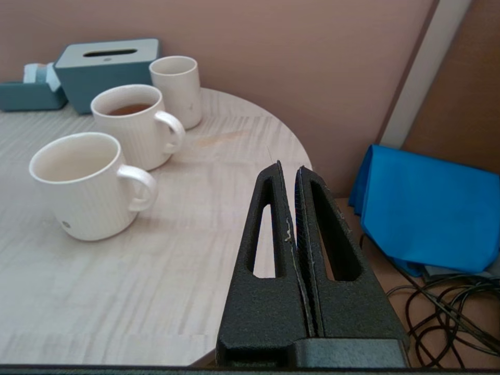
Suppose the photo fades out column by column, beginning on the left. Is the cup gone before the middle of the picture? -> Yes.
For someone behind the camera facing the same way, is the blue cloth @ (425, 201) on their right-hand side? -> Yes.
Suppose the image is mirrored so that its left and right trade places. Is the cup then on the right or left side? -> Right.
